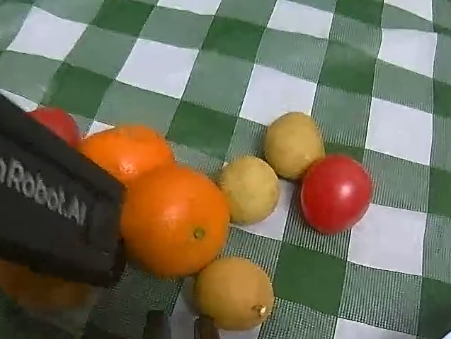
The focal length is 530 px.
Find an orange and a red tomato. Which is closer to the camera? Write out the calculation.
Orange: at (173, 214), depth: about 16.6 cm
Red tomato: at (335, 191), depth: about 20.2 cm
Comparison: 16.6 < 20.2
Closer to the camera: orange
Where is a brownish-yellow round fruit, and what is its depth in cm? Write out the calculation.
Pixel: (232, 288)
Endpoints: (194, 293), (273, 293)
Apparent size = 273 - 194 = 79 px
Physical size: about 2.7 cm
Distance from the camera = focal length * physical size / apparent size = 530 * 2.7 / 79 = 18.1 cm
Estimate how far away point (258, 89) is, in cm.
25.0
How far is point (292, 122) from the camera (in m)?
0.22
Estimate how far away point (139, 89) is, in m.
0.25
